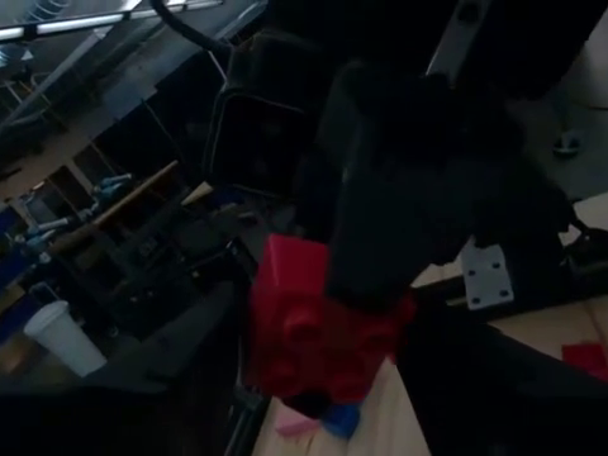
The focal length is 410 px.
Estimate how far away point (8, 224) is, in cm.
382.5
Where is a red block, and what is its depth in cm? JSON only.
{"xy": [322, 343], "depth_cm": 9.1}
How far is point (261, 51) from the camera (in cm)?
16.0
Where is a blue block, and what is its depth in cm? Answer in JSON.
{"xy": [341, 418], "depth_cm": 44.7}
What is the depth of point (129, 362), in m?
0.063
